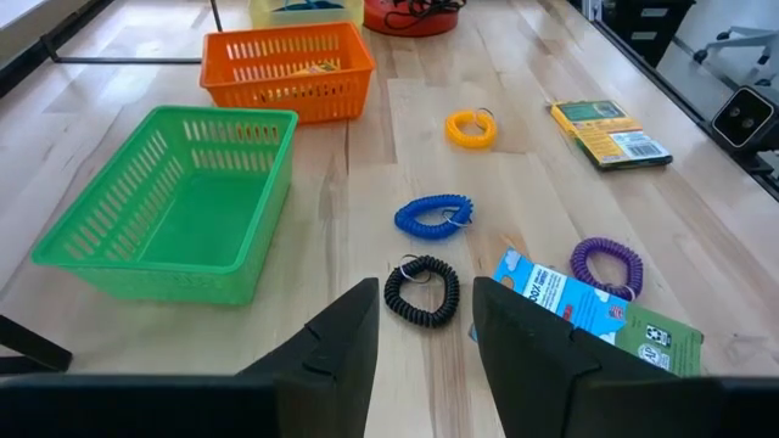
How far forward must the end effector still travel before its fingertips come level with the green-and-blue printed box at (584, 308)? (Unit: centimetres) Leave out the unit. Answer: 10.0
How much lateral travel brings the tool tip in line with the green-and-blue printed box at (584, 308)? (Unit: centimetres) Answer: right: 10.0
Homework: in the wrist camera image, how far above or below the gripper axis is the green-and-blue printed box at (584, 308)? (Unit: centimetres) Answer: down: 6.9
